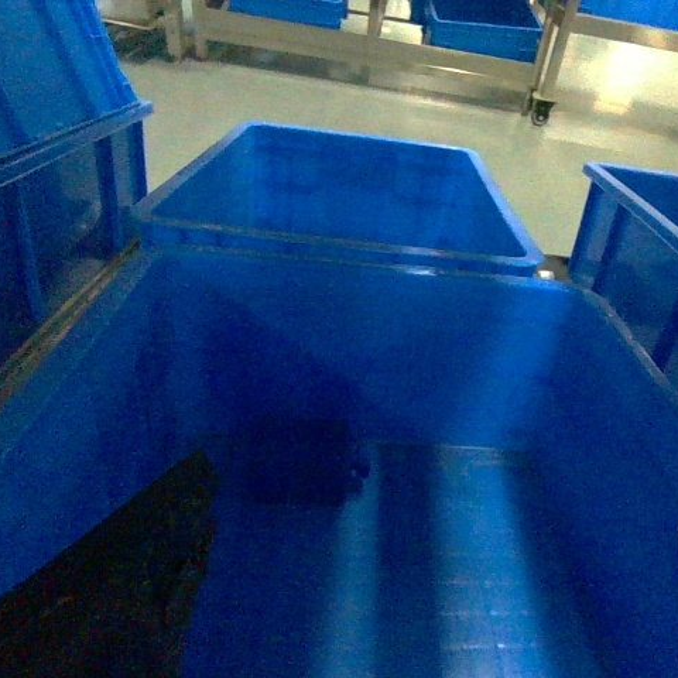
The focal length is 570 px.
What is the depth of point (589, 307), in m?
0.407
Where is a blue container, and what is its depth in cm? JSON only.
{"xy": [274, 189], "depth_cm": 81.5}
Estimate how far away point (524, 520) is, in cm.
43.7
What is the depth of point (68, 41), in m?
0.602
